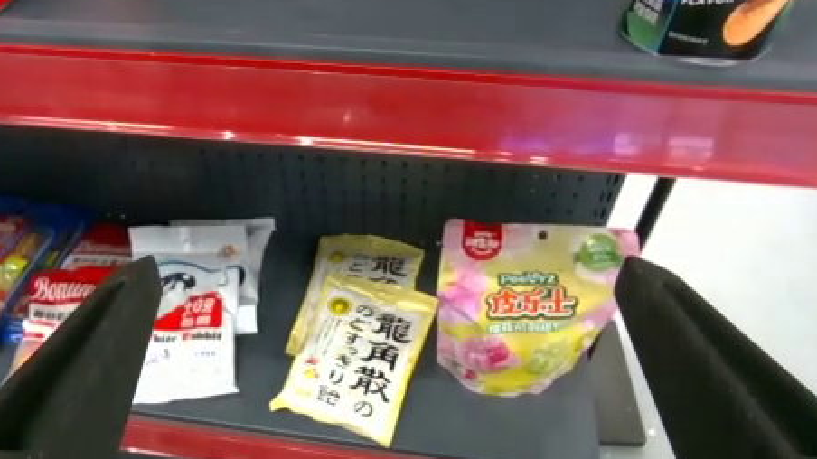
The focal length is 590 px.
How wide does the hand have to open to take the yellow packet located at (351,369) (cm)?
About 11.7 centimetres.

